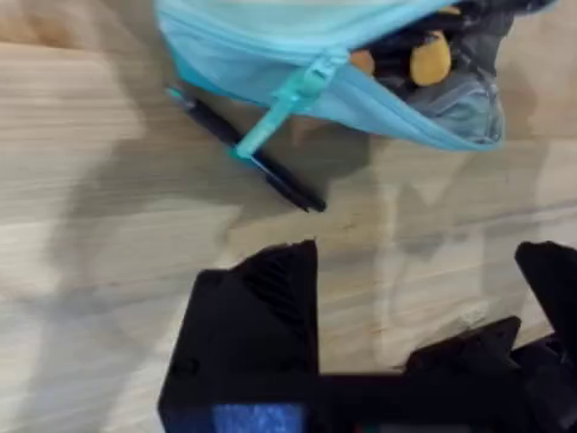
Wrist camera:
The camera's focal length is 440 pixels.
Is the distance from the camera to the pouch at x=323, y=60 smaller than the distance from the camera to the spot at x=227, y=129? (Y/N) Y
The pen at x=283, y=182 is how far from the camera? Roughly 30.7 cm
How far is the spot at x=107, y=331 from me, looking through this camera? Roughly 29.5 cm
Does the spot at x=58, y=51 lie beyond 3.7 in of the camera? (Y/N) Y
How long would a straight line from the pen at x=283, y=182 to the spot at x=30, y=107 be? Roughly 15.0 cm
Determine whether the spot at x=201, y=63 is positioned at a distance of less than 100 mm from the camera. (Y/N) N
